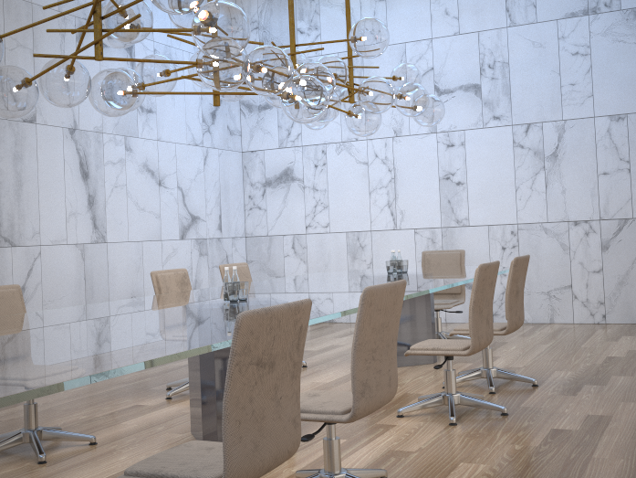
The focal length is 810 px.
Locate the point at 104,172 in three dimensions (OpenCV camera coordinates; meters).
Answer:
(-2.43, -0.76, 9.24)

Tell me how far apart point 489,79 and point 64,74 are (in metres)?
6.96

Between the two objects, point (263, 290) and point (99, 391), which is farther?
point (99, 391)

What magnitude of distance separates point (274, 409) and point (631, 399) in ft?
11.9

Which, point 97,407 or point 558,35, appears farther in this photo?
point 558,35

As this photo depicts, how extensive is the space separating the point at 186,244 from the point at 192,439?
5743mm

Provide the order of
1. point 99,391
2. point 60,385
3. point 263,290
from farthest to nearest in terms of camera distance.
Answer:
point 99,391 > point 263,290 > point 60,385

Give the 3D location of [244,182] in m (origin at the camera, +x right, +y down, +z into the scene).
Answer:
(-1.09, -0.84, 11.92)

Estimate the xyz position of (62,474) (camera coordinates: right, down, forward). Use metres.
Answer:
(-1.37, 1.26, 4.43)

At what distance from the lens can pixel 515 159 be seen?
10.2m

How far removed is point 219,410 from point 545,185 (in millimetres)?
6439

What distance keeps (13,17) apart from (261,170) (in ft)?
14.7

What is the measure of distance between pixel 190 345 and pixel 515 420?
2790mm

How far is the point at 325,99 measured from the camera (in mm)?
4626

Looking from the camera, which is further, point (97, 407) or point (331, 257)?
point (331, 257)

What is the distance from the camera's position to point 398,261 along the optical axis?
7.48 metres

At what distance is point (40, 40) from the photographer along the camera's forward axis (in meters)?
8.43

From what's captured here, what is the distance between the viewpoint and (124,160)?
956cm

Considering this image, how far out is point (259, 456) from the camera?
2680 mm

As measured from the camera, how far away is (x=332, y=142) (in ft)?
37.0

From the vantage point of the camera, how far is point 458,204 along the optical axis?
10.5 metres

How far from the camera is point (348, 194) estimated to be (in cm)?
1119

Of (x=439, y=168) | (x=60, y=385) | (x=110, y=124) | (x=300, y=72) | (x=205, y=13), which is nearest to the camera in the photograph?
(x=60, y=385)
